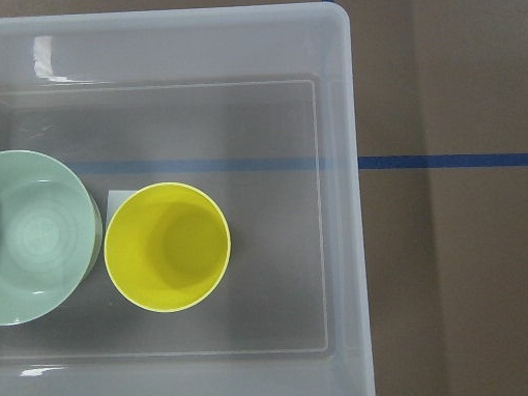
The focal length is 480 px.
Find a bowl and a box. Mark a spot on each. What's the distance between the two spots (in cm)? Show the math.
Bowl: at (16, 236), depth ~ 37.7 cm
Box: at (346, 209), depth ~ 29.7 cm
Difference in the image plane ~ 24.8 cm
Depth difference = 37.7 - 29.7 = 8.0 cm
Total distance = sqrt(difference in the image plane**2 + depth difference**2) = sqrt(24.8**2 + 8.0**2) = 26.1 cm
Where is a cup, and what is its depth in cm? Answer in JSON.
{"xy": [167, 245], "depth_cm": 36.9}
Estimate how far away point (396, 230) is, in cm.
36.9
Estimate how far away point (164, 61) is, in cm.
36.8
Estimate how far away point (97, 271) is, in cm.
37.3
